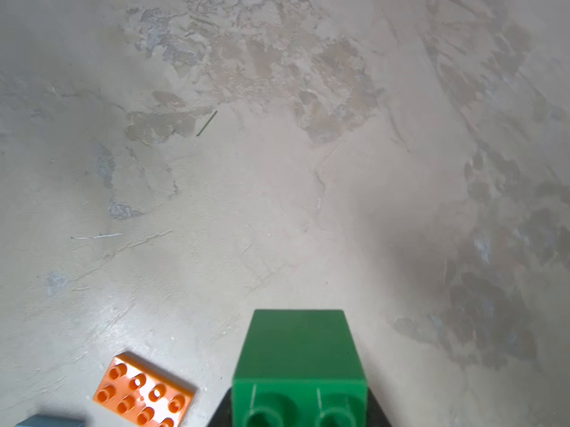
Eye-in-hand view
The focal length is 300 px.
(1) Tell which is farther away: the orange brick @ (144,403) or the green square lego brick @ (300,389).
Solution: orange brick
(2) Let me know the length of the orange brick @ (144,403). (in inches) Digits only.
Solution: 2.5
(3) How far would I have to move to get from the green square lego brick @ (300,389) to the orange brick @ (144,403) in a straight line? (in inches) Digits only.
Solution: 7.7
